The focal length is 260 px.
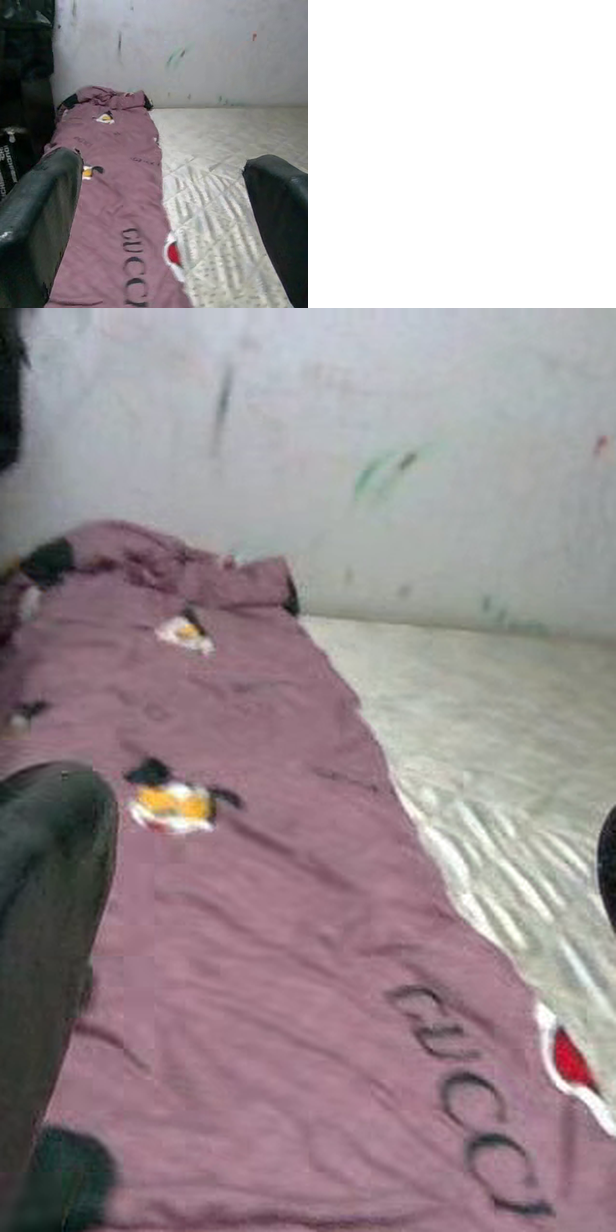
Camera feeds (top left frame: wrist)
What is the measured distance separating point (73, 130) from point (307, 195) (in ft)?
3.675

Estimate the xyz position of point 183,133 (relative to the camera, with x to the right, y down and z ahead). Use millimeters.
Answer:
(131, -92, 1185)

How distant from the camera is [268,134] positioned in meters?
1.187

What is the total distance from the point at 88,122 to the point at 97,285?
32.26 inches

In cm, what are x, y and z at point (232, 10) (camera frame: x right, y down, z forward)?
(40.4, -73.9, 134.9)

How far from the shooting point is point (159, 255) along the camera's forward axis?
527 mm

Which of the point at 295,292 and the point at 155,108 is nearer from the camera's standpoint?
the point at 295,292

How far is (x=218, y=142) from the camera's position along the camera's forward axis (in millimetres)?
1107

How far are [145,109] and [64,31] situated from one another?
0.582 meters

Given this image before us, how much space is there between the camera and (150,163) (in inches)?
35.59

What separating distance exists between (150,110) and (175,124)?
0.806ft

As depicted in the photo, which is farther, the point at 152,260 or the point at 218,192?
the point at 218,192

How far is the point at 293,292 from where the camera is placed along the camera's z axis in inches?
2.94

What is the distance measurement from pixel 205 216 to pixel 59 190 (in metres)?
0.650

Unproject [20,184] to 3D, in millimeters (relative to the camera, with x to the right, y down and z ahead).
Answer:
(-35, 8, 67)

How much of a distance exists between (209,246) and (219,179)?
0.941ft

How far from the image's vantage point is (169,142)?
1097 millimetres

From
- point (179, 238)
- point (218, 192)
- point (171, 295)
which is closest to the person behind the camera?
point (171, 295)

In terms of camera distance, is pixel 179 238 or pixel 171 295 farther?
pixel 179 238

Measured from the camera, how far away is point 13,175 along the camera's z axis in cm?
124.2

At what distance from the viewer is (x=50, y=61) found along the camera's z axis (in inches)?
44.69

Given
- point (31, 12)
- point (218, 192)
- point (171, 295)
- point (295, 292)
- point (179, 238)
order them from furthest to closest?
point (31, 12)
point (218, 192)
point (179, 238)
point (171, 295)
point (295, 292)

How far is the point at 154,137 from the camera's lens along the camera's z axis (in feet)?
3.525
